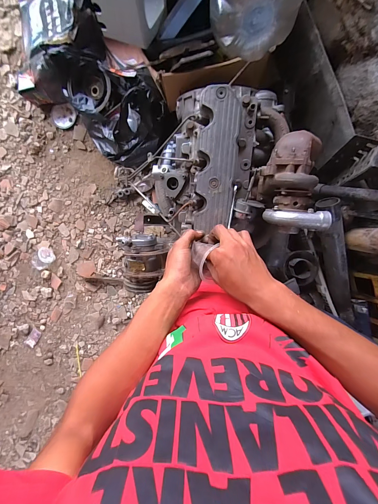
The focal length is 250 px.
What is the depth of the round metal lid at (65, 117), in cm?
130.9
